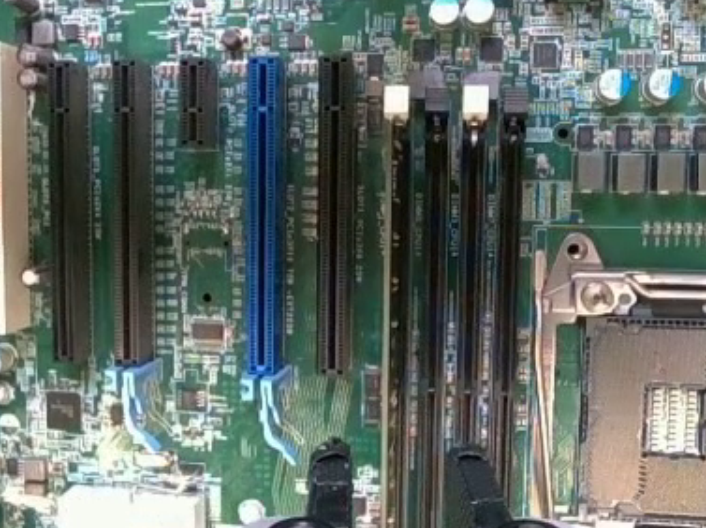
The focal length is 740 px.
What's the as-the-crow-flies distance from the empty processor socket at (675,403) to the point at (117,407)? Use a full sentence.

The Euclidean distance from the empty processor socket at (675,403) to the point at (117,407) measures 0.162 m.

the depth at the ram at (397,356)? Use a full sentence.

In this image, the depth of the ram at (397,356) is roughly 0.211 m.

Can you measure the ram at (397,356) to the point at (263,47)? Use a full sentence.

The ram at (397,356) and the point at (263,47) are 0.097 m apart.

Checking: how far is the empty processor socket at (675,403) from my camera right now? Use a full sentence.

The empty processor socket at (675,403) is at a depth of 0.203 m.

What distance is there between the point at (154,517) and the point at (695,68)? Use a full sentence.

Measured point to point, the point at (154,517) and the point at (695,68) are 0.201 m apart.

